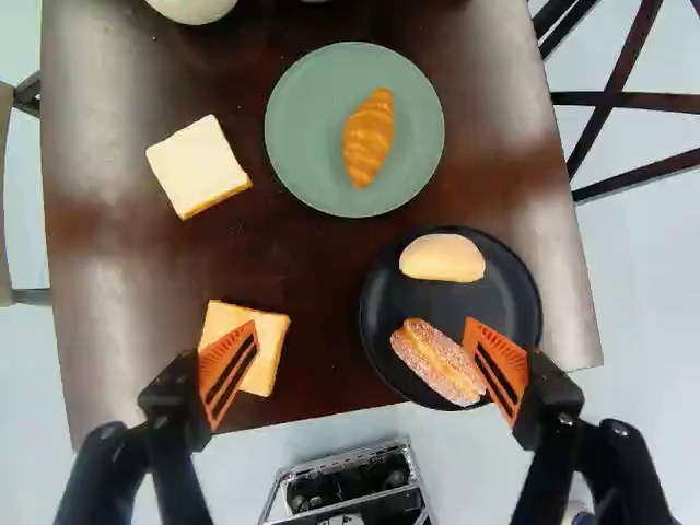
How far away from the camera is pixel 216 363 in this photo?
13.3cm

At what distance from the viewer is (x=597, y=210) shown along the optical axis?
1.123 metres

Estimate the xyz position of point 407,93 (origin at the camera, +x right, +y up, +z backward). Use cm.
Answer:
(7.0, 26.4, -38.3)

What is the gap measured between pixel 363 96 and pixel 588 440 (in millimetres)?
442

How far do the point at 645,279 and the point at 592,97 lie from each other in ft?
3.486

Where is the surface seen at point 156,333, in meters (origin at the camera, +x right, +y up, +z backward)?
(-0.293, -0.088, -0.373)

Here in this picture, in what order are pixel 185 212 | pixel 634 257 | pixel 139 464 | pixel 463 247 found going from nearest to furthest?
pixel 139 464
pixel 463 247
pixel 185 212
pixel 634 257

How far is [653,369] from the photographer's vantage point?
3.637 ft

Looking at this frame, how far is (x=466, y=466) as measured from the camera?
3.619 feet

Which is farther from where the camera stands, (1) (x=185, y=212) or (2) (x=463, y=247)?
(1) (x=185, y=212)

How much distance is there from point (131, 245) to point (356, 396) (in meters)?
0.394

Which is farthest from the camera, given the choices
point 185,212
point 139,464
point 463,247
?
point 185,212

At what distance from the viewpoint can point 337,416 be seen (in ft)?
3.581

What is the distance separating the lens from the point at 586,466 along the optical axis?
0.340ft

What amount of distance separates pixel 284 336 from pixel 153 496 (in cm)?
139.1

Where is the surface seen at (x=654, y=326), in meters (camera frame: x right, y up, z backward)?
(1.307, -0.241, -1.115)

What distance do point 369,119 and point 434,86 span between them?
14.0 cm

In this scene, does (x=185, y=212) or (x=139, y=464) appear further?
(x=185, y=212)

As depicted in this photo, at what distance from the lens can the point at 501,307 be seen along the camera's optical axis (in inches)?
15.02

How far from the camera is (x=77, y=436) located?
0.362 meters

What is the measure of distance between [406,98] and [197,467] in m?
1.478

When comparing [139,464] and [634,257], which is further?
[634,257]

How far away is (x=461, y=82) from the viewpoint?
0.395 metres
